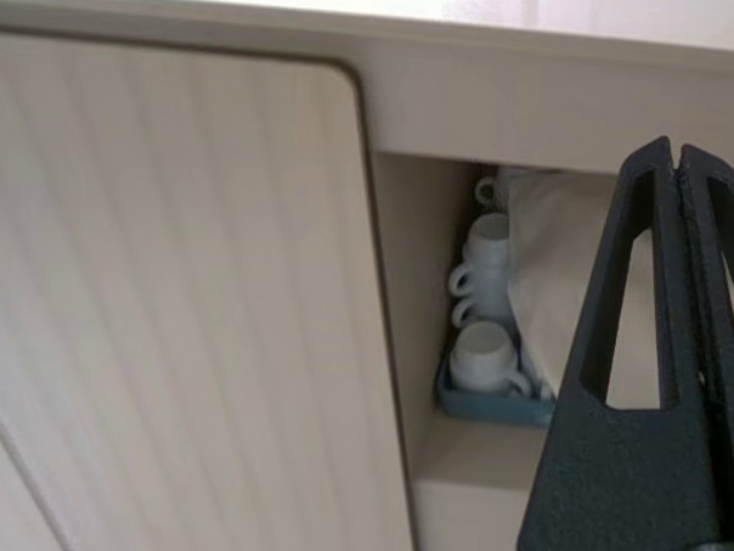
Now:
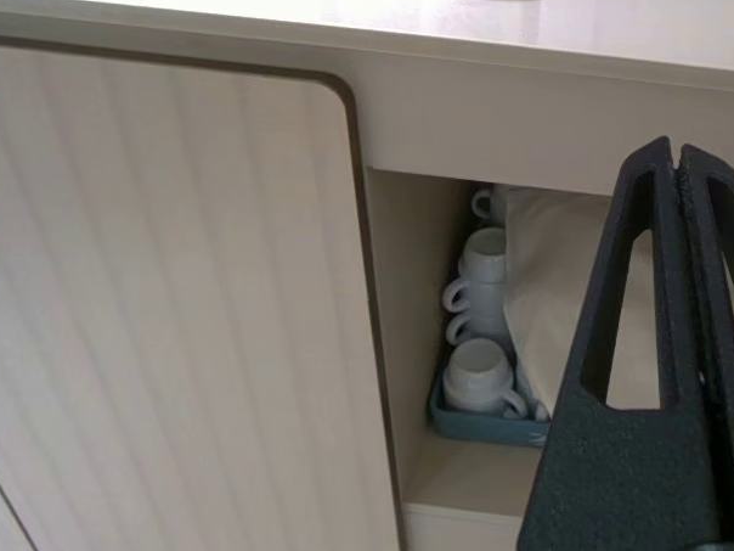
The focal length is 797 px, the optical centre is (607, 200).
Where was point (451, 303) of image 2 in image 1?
[456, 287]
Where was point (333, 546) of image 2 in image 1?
[345, 524]
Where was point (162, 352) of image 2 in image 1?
[179, 334]
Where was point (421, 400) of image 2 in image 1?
[428, 381]
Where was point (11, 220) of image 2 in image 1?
[34, 207]
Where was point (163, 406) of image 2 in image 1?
[180, 388]
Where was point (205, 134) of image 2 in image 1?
[221, 119]
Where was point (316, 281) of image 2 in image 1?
[328, 261]
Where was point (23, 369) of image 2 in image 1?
[45, 353]
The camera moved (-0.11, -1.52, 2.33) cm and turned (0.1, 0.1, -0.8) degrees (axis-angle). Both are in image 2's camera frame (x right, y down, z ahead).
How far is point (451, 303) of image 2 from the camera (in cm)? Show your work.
Same point in image 1: (456, 287)
Lens distortion: small
With the camera's turn undone = (456, 287) rotated by (-0.1, -0.1, 0.8) degrees = (453, 286)
Shift in y = 286 - 303 = -17 px
Pixels from centre = 286 - 200 = 86 px
Depth = (focal length · move down - pixels from centre · move ahead) / shift = (797 · (-1.52) - 86 · 2.33) / (-17) = (-1211.44 - 200.38) / (-17) = -1411.82 / (-17) = 83.0 cm
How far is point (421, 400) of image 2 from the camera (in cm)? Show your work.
Same point in image 1: (428, 381)
Lens distortion: small
With the camera's turn undone = (428, 381) rotated by (-0.1, -0.1, 0.8) degrees = (424, 380)
Shift in y = 380 - 400 = -20 px
Pixels from centre = 380 - 200 = 180 px
Depth = (focal length · move down - pixels from centre · move ahead) / shift = (797 · (-1.52) - 180 · 2.33) / (-20) = (-1211.44 - 419.4) / (-20) = -1630.84 / (-20) = 81.5 cm
